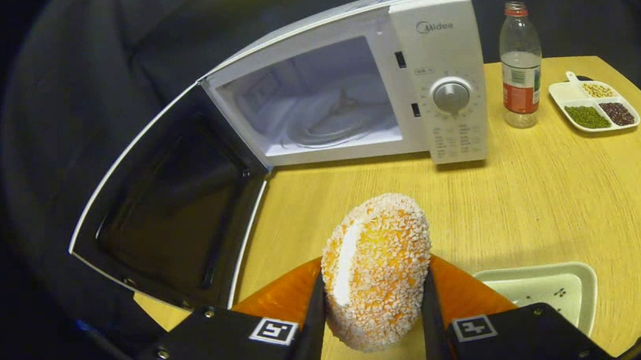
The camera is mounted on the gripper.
**Question:** Point to a bottle, then give the depth in centimeters.
**Answer:** column 519, row 66, 21 centimeters

**Question:** How much more distant than the food at column 377, row 271 is point column 236, row 257?
**Answer:** 24 centimeters

**Question:** How far does point column 264, row 247 sit from the microwave at column 445, row 47?
**Answer:** 37 centimeters

**Question:** Find the distance between point column 390, row 47 and point column 181, row 225.
**Answer:** 34 centimeters

**Question:** Where in the image can you see the table?
**Answer:** column 574, row 196

**Question:** the depth at point column 505, row 101?
**Answer:** 28 centimeters

